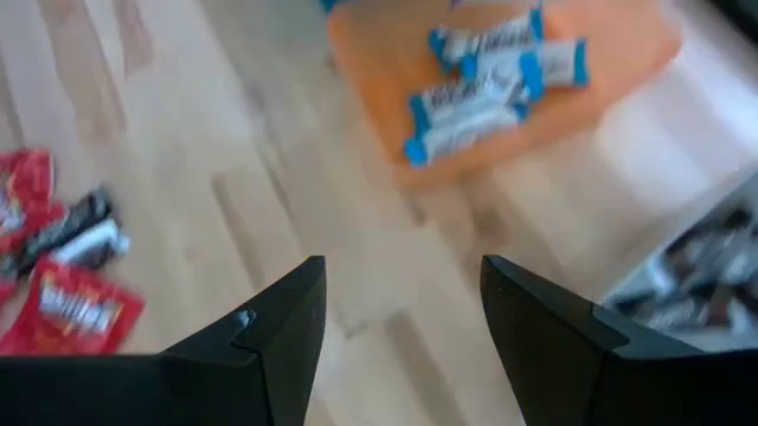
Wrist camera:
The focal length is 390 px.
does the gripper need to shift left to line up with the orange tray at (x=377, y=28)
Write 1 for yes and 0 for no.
1
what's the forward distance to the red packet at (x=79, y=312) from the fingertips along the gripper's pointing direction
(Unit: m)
0.128m
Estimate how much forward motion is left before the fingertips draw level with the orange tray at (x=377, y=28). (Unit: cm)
20.4cm
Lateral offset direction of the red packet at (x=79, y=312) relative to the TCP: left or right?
left
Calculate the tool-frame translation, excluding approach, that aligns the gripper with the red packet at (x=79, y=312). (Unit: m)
left: 0.219m and down: 0.105m
